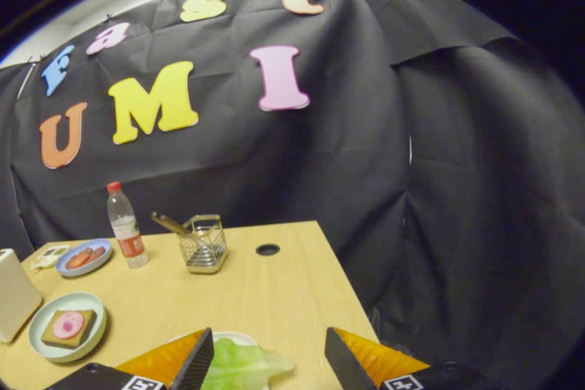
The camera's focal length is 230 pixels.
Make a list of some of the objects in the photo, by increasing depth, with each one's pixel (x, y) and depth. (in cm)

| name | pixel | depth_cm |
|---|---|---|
| plastic bottle | [121, 213] | 44.5 |
| metal wire basket | [203, 250] | 47.8 |
| yellow letter | [168, 91] | 61.4 |

